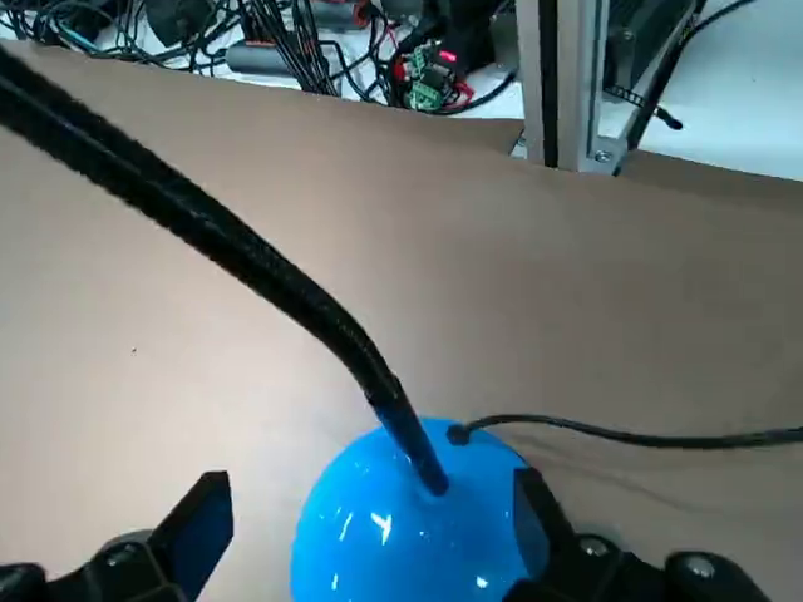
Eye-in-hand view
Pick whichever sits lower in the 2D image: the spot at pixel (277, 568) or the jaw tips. The spot at pixel (277, 568).
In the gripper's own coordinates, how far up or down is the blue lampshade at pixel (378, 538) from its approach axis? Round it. 7cm down.
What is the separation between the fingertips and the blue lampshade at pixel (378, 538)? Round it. About 10cm.
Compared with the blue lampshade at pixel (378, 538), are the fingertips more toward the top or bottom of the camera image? Top.
